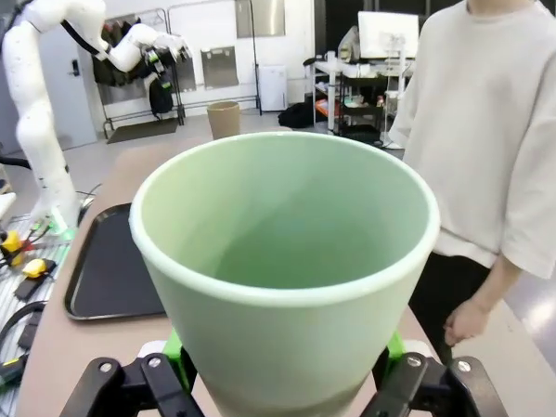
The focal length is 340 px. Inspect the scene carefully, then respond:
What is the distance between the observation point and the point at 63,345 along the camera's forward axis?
1.357 ft

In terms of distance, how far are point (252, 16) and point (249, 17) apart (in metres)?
0.053

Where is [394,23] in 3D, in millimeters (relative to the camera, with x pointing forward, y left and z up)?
(2652, -1075, 1706)

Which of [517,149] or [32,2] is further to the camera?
[32,2]

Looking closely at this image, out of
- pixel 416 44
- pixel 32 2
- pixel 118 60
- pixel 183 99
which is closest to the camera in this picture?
pixel 32 2

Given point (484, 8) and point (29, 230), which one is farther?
point (29, 230)

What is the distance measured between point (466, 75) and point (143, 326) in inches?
26.68

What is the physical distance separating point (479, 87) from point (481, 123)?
0.204 ft

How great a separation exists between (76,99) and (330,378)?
14.263 feet

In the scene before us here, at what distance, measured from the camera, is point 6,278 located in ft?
2.418

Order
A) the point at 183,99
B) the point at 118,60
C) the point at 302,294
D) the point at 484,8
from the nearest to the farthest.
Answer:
the point at 302,294 → the point at 484,8 → the point at 118,60 → the point at 183,99

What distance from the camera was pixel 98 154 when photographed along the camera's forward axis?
3.349 metres

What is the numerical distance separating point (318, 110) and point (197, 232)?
141.08 inches

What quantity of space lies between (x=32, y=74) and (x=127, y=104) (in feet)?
11.853

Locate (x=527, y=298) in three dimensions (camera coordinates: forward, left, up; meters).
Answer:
(1.481, -1.411, -0.500)

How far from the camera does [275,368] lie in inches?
2.89

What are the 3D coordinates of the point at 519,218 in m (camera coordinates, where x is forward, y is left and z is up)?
(0.463, -0.405, -0.015)

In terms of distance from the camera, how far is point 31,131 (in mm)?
700

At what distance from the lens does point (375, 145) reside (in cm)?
303.3

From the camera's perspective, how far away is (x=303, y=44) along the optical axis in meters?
4.178

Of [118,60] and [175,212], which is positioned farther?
[118,60]

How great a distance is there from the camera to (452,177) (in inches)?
22.41

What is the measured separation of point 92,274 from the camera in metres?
0.546
